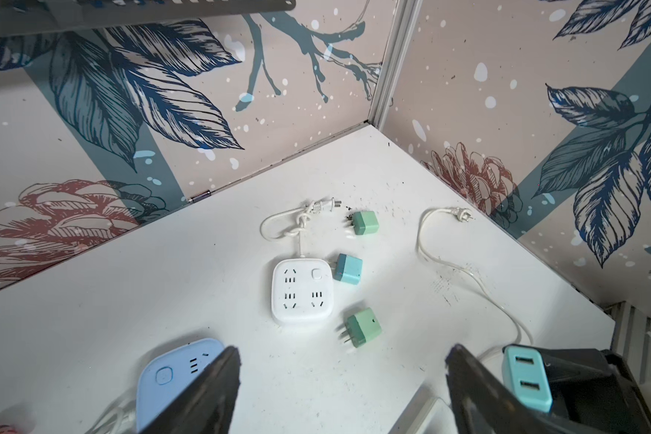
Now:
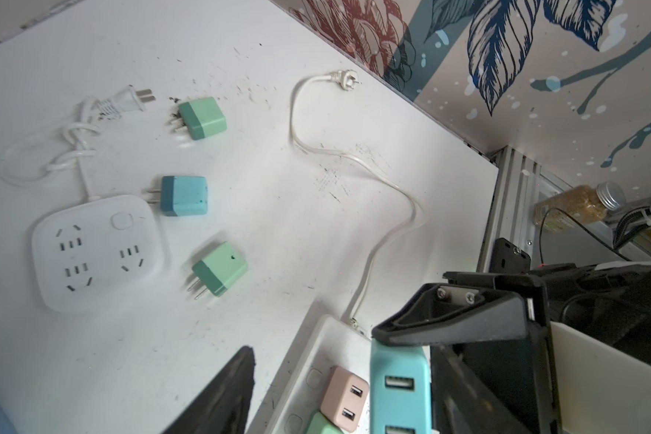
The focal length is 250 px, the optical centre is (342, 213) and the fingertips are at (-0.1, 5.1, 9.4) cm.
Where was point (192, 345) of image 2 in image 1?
[333, 378]
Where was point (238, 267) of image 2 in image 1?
[376, 330]
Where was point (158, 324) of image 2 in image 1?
[316, 352]
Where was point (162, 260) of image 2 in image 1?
[332, 306]
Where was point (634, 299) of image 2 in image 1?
out of view
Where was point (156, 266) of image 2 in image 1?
[328, 309]
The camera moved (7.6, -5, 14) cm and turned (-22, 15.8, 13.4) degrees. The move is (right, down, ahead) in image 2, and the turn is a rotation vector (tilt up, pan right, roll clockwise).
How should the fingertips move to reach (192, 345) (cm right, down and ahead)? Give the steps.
In image 1: (333, 378)
Lens distortion: small
Corrected for the turn = (333, 378) rotated by (22, -15.8, -13.4) degrees = (292, 272)
Parallax in x = 292 - 192 = 100 px
Pixels from centre = 292 - 342 = -50 px
Depth = (focal length * move right - pixels from centre * move ahead) / parallax = (250 * 7.6 - (-50) * 14) / 100 = (1900 - (-700)) / 100 = 2600 / 100 = 26.0 cm
Right of the camera ~ -15.7 cm
Down from the camera ~ 12.8 cm
Offset = (right, down, depth) - fingertips = (-15.7, 12.8, 26.0) - (-0.1, 5.1, 9.4) = (-15.6, 7.7, 16.6) cm
Would the fingertips close on that exact spot? no
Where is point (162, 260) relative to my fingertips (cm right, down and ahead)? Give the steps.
In image 1: (332, 306)
Lens distortion: small
Corrected for the turn = (332, 306) rotated by (22, -15.8, -13.4) degrees = (274, 216)
Parallax in x = 274 - 162 = 112 px
Pixels from centre = 274 - 342 = -68 px
Depth = (focal length * move right - pixels from centre * move ahead) / parallax = (250 * 7.6 - (-68) * 14) / 112 = (1900 - (-952)) / 112 = 2852 / 112 = 25.5 cm
Right of the camera ~ -18.6 cm
Down from the camera ~ 4.4 cm
Offset = (right, down, depth) - fingertips = (-18.6, 4.4, 25.5) - (-0.1, 5.1, 9.4) = (-18.5, -0.7, 16.1) cm
Would the fingertips close on that exact spot? no
